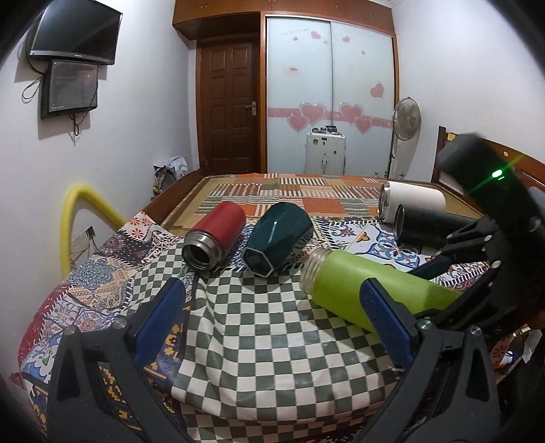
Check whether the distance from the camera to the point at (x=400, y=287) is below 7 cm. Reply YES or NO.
NO
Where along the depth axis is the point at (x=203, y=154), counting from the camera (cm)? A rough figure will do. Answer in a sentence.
The point at (x=203, y=154) appears at a camera distance of 271 cm.
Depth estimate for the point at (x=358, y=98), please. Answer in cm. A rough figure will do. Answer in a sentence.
The point at (x=358, y=98) has a depth from the camera of 184 cm.
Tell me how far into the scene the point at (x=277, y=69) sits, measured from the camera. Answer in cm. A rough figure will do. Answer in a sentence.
The point at (x=277, y=69) is at a depth of 174 cm.
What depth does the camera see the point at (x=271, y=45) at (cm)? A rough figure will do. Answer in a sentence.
The point at (x=271, y=45) sits 161 cm from the camera.
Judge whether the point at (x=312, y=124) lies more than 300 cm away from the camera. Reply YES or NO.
NO
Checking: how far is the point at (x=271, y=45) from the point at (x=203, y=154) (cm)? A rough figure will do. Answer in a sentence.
Measured in 3D, the distance from the point at (x=271, y=45) to the point at (x=203, y=154) is 170 cm.
